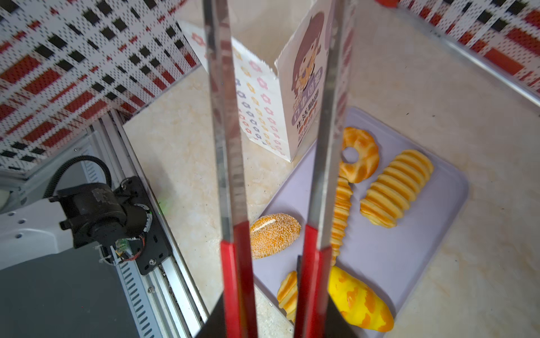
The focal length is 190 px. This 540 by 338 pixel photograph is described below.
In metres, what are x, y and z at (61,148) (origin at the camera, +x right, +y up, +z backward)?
(-0.575, 0.042, -0.510)

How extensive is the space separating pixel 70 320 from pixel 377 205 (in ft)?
2.095

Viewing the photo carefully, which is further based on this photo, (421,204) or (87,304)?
(87,304)

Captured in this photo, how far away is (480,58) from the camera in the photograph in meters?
0.420

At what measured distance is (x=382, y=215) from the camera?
1.042ft

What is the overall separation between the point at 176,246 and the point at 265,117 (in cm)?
32.2

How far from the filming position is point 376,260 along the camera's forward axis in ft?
1.086

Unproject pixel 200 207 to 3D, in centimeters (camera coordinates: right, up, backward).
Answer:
(-15.8, -8.5, -41.0)

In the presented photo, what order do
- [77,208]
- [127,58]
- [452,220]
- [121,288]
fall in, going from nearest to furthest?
[77,208] < [452,220] < [121,288] < [127,58]

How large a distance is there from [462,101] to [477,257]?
10.94 inches

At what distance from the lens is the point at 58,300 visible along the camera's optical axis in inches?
15.77

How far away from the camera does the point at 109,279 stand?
0.396 m

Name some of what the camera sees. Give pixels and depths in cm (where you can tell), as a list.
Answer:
- ring (366,158)
- lilac tray (409,248): 32.8 cm

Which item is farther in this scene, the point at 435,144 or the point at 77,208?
the point at 435,144

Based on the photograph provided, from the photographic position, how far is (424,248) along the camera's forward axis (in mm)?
325

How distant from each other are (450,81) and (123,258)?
2.537ft

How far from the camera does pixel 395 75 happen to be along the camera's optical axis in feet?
1.377

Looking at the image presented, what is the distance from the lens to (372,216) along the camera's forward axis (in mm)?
323
